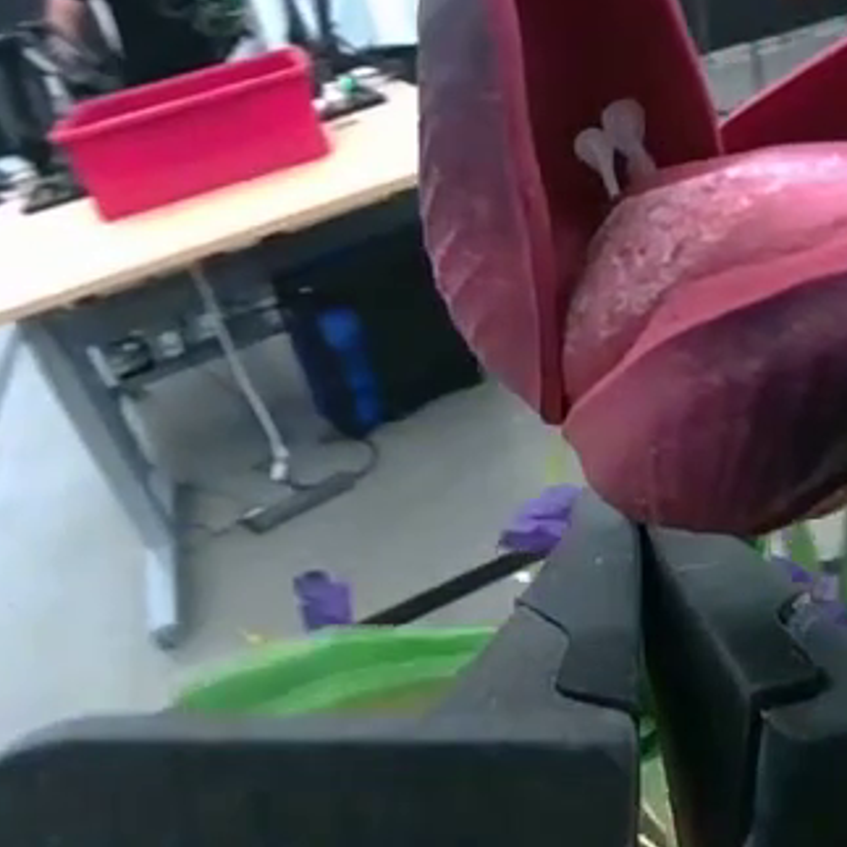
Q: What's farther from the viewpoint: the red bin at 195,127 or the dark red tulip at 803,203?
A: red bin
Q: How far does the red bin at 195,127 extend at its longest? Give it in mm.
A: 502
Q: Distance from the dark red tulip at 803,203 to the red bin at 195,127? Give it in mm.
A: 1922
